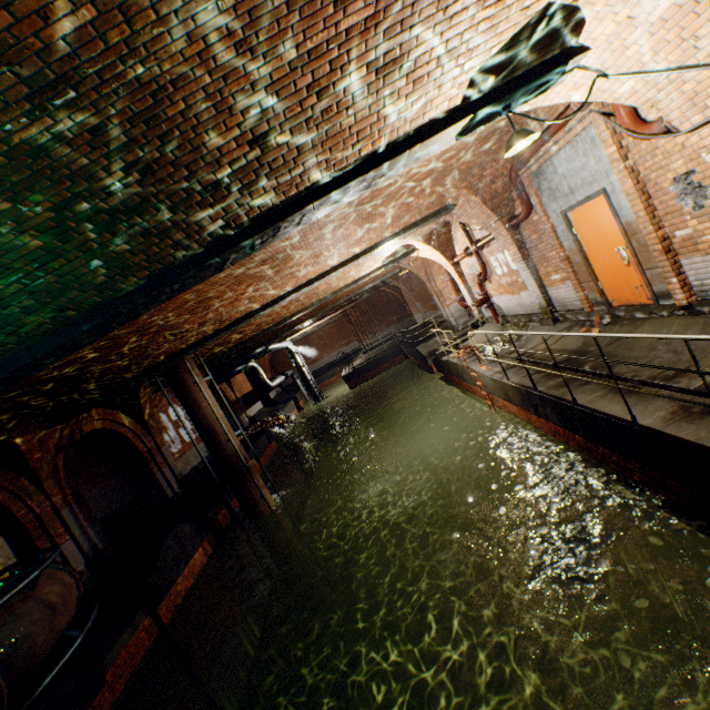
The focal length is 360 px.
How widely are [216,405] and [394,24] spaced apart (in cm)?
1112

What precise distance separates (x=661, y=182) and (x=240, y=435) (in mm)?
23656

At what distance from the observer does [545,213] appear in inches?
297

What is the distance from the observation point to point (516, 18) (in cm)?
323

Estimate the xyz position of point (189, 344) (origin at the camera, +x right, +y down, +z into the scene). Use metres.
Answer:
(-4.23, -0.27, 9.06)

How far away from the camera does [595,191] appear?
241 inches

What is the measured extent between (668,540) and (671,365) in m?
2.62

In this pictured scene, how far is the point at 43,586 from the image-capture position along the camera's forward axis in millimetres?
4871

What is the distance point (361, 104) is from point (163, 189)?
193 cm

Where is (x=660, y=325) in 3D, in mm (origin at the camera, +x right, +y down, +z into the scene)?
(5152, -496, 5984)

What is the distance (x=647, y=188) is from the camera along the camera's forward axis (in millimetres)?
5328

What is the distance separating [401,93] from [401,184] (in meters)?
3.42

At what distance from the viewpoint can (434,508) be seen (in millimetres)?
14484

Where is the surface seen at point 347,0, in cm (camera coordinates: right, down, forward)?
(-5, -235, 235)

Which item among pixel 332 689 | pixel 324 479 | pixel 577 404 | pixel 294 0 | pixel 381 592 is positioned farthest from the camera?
pixel 324 479

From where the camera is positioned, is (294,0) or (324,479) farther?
(324,479)

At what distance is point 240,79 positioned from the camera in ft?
8.18

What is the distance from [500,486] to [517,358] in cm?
582

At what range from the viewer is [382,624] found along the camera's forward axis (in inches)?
410

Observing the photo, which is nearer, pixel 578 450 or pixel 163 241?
pixel 163 241

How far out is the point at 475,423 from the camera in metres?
14.8

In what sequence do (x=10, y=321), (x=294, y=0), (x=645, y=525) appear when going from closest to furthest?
(x=294, y=0)
(x=10, y=321)
(x=645, y=525)
